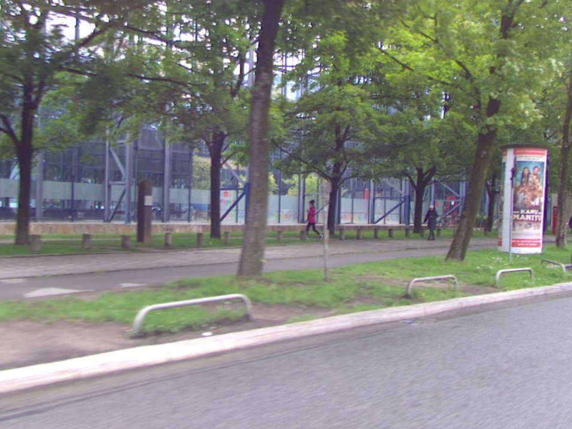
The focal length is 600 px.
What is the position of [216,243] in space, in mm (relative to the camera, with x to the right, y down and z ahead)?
(-2271, 904, 19355)

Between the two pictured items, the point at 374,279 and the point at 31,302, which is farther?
the point at 374,279

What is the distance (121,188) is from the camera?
2976 centimetres

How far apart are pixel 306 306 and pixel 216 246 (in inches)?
400

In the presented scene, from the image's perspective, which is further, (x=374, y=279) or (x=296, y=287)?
(x=374, y=279)

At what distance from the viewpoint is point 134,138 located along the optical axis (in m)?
27.7

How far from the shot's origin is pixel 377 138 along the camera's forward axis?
2504 centimetres

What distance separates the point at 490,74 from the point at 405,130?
23.9 ft

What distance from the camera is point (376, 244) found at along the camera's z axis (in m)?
23.8

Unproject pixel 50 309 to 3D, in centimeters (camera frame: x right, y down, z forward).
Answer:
(-307, 120, 744)

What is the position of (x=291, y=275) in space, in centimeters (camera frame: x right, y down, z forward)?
(8, 122, 1253)

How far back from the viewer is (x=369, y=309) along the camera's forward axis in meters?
9.22

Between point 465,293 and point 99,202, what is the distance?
69.3 feet

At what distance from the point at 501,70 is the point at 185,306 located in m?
11.1

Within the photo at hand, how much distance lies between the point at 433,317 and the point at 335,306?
5.17 feet

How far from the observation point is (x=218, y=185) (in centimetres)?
2168

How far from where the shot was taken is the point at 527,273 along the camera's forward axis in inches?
610

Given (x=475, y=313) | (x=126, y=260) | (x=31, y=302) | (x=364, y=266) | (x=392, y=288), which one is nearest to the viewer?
(x=31, y=302)

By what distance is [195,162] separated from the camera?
41.0m

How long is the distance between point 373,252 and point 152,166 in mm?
18313

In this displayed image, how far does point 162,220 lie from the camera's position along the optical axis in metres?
32.0

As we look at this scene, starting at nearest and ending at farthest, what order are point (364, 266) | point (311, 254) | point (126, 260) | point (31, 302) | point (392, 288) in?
point (31, 302) < point (392, 288) < point (126, 260) < point (364, 266) < point (311, 254)

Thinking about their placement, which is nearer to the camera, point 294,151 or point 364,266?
point 364,266
